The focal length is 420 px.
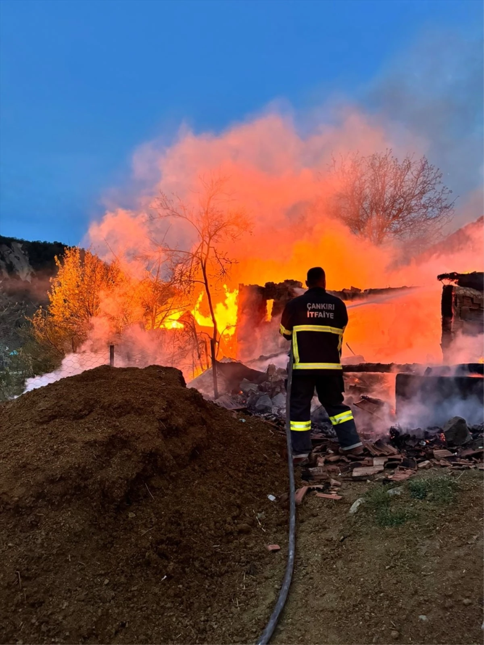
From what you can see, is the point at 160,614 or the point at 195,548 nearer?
the point at 160,614

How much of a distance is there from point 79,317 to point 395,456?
604 inches

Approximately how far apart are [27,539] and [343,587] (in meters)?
1.98

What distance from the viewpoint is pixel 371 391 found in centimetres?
832

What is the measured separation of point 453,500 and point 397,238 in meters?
21.6

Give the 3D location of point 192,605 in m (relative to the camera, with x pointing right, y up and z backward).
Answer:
(-0.29, -1.69, -2.50)

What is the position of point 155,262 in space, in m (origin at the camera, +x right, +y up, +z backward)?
(-3.05, 2.12, -14.74)

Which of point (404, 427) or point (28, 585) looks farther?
point (404, 427)

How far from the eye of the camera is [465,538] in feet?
8.47

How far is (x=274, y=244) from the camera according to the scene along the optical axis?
23.5m

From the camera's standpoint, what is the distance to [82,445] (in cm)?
335

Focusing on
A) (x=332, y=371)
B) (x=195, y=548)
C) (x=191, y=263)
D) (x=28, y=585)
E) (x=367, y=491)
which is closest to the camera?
(x=28, y=585)

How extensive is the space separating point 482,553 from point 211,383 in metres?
6.37

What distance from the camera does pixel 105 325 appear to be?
16562mm

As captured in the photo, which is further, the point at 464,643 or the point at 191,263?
the point at 191,263

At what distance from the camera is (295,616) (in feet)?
7.70

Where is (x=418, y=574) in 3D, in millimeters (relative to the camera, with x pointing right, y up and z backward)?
(1003, -1431, -2375)

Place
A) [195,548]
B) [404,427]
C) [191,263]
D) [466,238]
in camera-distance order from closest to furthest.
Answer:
[195,548], [404,427], [191,263], [466,238]

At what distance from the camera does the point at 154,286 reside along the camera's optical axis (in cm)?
1523

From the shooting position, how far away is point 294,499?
11.5ft

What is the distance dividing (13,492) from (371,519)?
2.56 meters

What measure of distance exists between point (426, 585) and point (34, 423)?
3306mm

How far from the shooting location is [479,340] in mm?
9594
